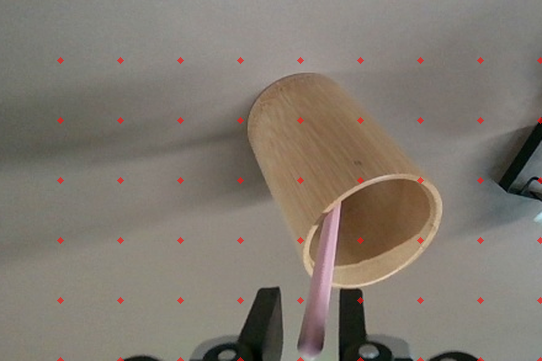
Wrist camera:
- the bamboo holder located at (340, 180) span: 14.5 cm
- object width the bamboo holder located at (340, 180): 7.5 cm
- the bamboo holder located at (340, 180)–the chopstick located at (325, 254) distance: 4.9 cm
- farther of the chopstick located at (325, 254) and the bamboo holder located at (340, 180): the bamboo holder
